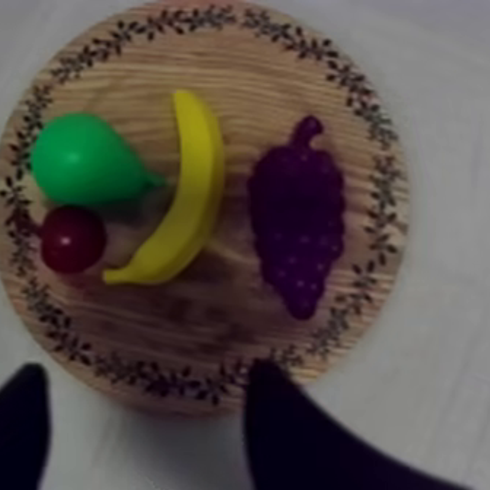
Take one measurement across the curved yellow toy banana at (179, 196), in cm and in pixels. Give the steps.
True size ≈ 12.5 cm
Opposite edges: (145, 283), (212, 113)
Size in pixels = √((212 − 145)² + (283 − 113)²) = 183 px
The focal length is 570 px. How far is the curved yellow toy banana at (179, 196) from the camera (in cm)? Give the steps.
Distance = focal length × true size / size in pixels = 570 × 12.5 / 183 = 38.9 cm
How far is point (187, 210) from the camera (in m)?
0.37
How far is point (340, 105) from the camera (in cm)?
38.1
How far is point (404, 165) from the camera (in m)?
0.37
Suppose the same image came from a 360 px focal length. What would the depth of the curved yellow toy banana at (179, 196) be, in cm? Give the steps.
Distance = focal length × true size / size in pixels = 360 × 12.5 / 183 = 24.6 cm
